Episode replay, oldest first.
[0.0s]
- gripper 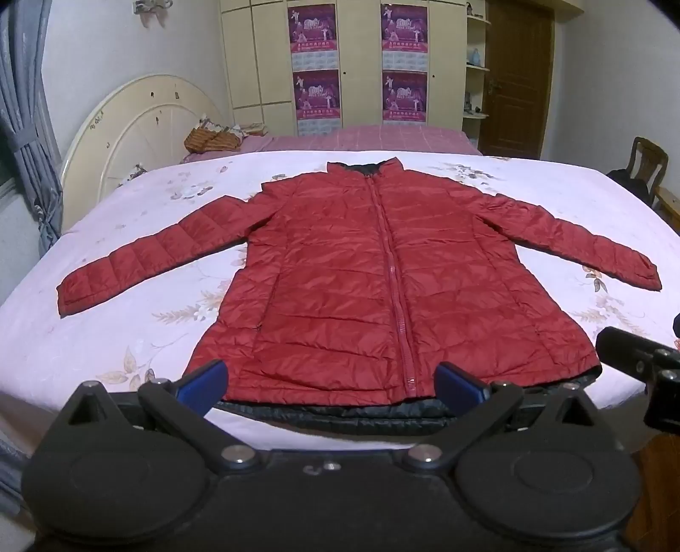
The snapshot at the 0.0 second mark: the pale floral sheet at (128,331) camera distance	39 centimetres
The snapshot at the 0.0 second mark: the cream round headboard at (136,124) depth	129 centimetres
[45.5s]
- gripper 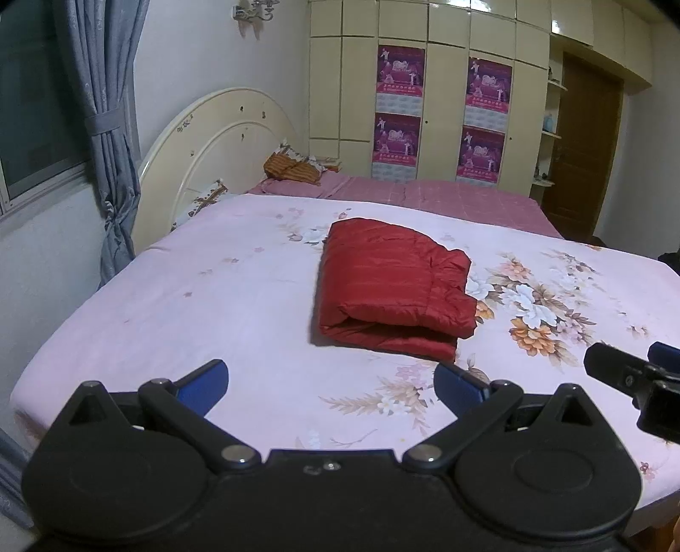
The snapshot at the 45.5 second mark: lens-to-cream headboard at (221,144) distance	146 centimetres
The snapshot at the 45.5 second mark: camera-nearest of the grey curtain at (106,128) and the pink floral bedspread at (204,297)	The pink floral bedspread
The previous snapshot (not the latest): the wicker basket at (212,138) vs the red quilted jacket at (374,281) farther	The wicker basket
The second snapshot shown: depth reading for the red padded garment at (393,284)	45 centimetres
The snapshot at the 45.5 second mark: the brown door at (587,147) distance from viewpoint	241 centimetres
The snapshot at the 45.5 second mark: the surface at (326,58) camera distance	230 centimetres
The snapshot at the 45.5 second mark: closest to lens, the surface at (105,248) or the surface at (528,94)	The surface at (105,248)
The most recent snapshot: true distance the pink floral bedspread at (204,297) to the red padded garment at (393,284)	35 centimetres
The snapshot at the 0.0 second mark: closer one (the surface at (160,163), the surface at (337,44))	The surface at (160,163)
